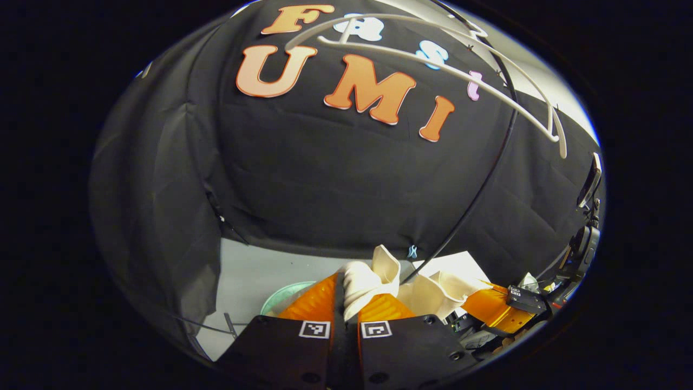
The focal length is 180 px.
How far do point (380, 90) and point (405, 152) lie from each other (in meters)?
0.397

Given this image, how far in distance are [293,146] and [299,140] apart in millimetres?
43

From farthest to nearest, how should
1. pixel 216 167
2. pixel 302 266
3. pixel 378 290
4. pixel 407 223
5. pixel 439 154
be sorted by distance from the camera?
pixel 407 223 > pixel 302 266 > pixel 439 154 > pixel 216 167 > pixel 378 290

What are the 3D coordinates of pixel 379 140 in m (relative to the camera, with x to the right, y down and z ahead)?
(0.163, -0.319, 0.795)

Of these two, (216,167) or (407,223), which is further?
(407,223)

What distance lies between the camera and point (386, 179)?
95.3cm

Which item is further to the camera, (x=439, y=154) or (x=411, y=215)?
(x=411, y=215)

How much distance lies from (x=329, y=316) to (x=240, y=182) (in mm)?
953

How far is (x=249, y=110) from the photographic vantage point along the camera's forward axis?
59.4 centimetres

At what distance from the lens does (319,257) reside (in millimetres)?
1251

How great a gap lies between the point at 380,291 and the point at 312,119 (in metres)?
0.752

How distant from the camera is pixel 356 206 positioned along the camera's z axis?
1.030 metres

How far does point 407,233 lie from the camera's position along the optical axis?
1.361 metres

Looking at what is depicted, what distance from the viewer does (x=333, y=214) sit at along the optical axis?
1031 millimetres

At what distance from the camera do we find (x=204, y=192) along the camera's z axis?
0.748 metres

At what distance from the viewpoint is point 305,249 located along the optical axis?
1192mm

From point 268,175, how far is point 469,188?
1417 mm

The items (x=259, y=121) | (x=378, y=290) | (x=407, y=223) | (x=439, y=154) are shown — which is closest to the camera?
(x=378, y=290)

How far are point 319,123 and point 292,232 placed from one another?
77.1 centimetres

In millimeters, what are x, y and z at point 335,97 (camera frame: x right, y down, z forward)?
(-45, -484, 624)

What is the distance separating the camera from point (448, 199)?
120.3 cm

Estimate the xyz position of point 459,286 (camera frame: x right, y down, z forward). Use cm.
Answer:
(9.6, 8.6, 10.4)

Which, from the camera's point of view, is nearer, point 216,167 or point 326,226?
point 216,167
